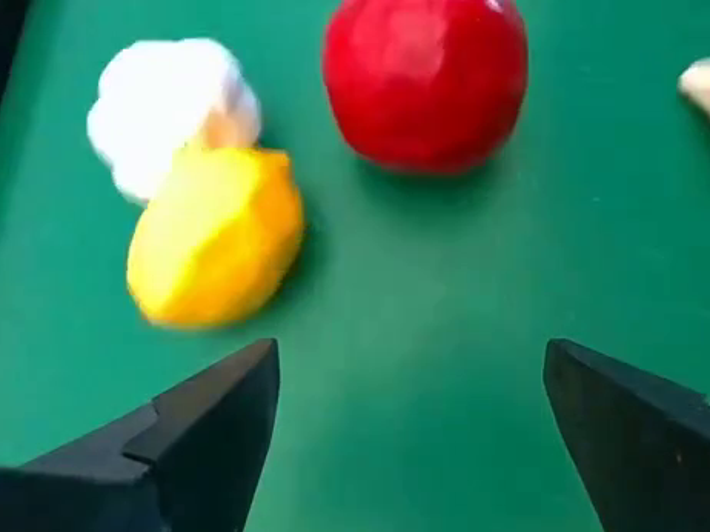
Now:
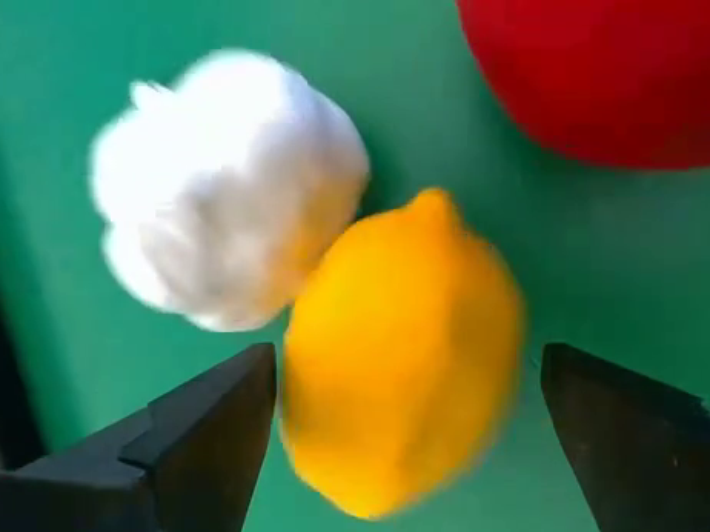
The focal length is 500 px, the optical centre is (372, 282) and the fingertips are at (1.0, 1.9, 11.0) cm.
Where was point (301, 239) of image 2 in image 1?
[197, 151]
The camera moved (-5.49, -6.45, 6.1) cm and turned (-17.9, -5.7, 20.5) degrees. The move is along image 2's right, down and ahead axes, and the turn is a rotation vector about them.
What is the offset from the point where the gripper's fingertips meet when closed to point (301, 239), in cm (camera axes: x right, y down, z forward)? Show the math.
Same point in image 1: (197, 151)
Lens distortion: small
Corrected for the turn = (197, 151) rotated by (17.9, 5.7, -20.5) degrees = (167, 47)
Disparity in y = 47 - 239 = -192 px
Pixels from centre = 47 - 282 = -235 px
Depth = (focal length · move down - pixels from centre · move ahead) / disparity = (500 · (-6.45) - (-235) · 6.1) / (-192) = (-3225 - (-1433.5)) / (-192) = -1791.5 / (-192) = 9.3 cm
Right of the camera = (x - centre x) · depth / focal length = (301 - 372) · 9.3 / 500 = -1.3 cm
Down from the camera = (y - centre y) · depth / focal length = (239 - 282) · 9.3 / 500 = -0.8 cm
From the fingertips = (right, down, depth) - fingertips = (-1.3, -0.8, 9.3) - (1.0, 1.9, 11.0) = (-2.3, -2.7, -1.7) cm
Would closing now pinch that exact spot? no
